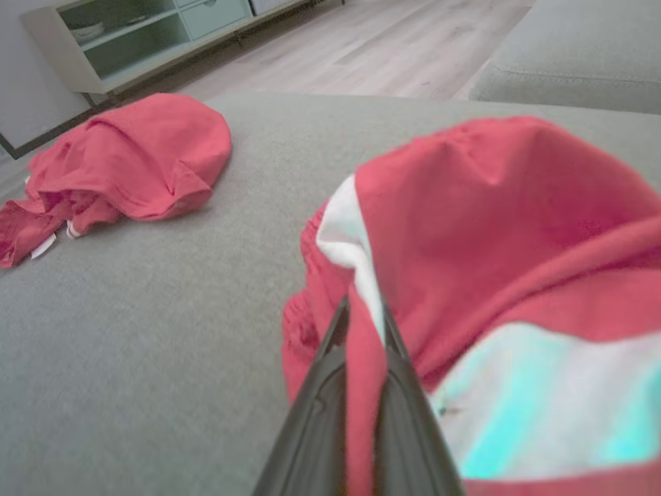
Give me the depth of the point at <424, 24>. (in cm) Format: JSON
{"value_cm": 189}
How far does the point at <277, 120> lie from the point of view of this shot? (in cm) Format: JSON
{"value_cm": 39}
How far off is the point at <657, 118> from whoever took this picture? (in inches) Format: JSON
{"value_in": 10}
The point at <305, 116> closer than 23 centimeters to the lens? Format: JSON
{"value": false}
